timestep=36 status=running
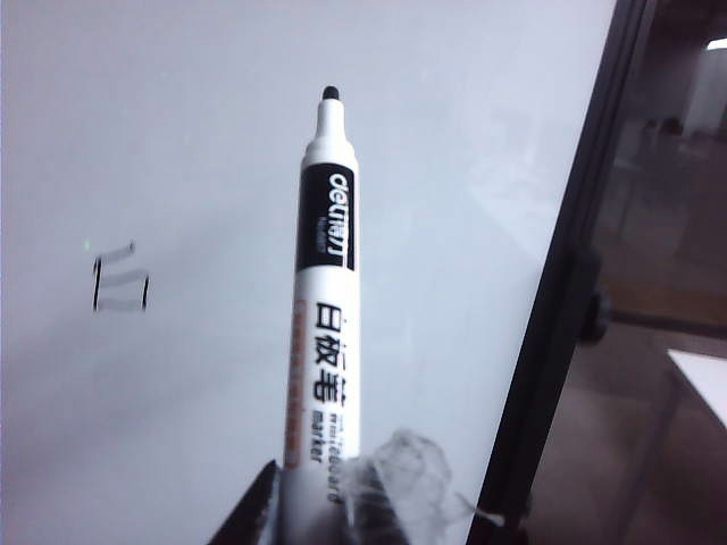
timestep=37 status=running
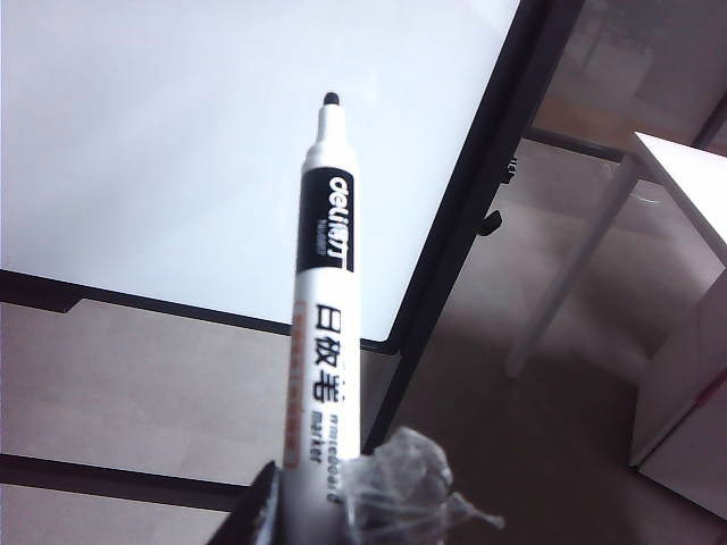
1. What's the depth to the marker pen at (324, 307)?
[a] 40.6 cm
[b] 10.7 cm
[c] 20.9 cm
[b] 10.7 cm
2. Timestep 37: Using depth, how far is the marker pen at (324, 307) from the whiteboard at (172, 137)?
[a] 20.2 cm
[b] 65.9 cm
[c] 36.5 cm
[c] 36.5 cm
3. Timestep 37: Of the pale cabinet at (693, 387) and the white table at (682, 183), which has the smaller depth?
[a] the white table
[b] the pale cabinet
[a] the white table
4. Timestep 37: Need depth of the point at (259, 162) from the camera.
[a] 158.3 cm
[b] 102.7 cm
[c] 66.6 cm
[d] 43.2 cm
[d] 43.2 cm
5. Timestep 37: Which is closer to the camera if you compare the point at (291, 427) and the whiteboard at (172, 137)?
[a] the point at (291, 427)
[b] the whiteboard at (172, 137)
[a] the point at (291, 427)
